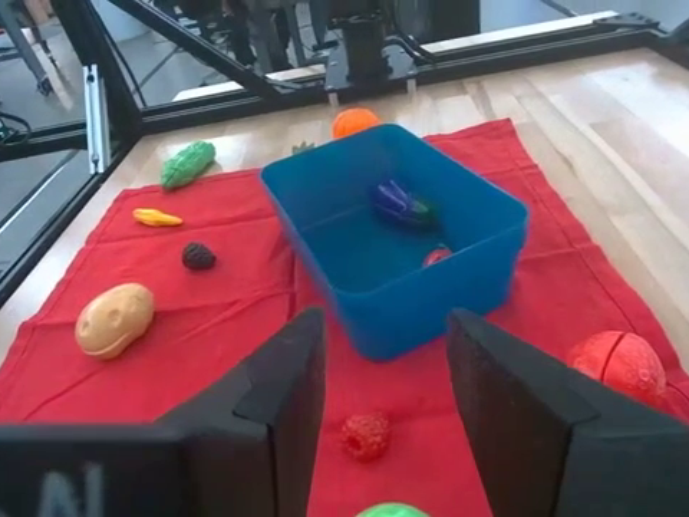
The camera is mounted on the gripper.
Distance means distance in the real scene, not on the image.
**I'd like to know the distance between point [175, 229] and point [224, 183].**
Around 3.5 in

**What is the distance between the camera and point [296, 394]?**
Around 2.7 in

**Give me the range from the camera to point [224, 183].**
Around 20.7 in

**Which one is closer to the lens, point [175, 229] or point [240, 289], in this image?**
Point [240, 289]

